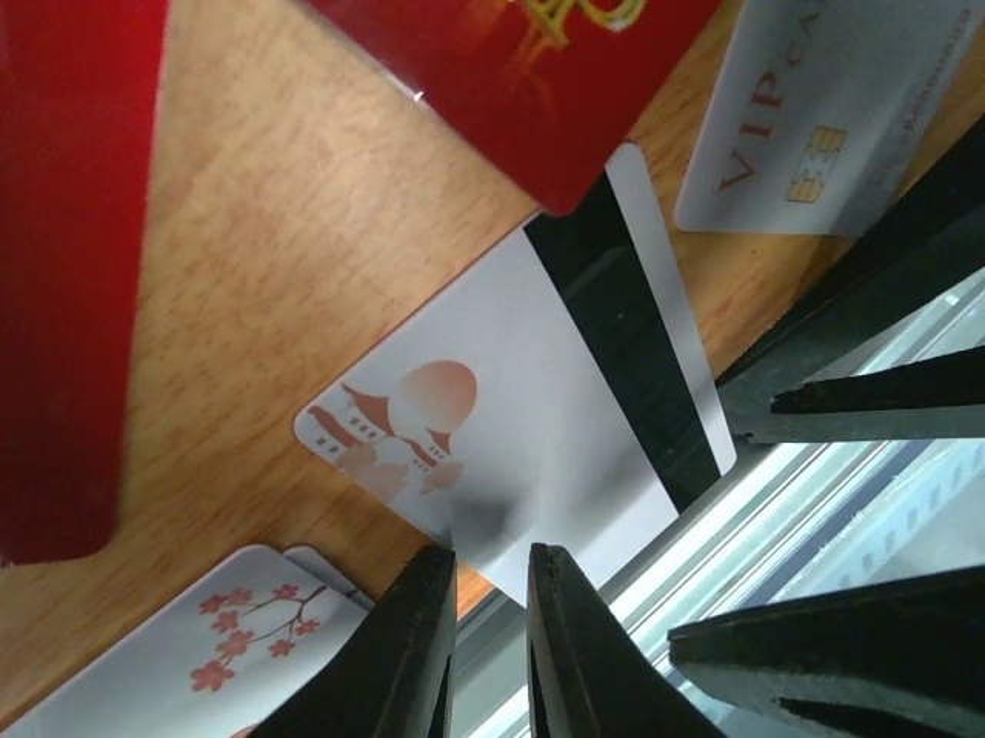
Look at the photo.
The end effector points straight at the white credit card near (828,88) after shifting 4.7cm to the right and 7.0cm up.
The planar move that aligns the end effector with the red card near (545,83) is 0.5cm to the right and 7.1cm up.
From where the picture was taken, the white credit card near (828,88) is about 8.5cm away.
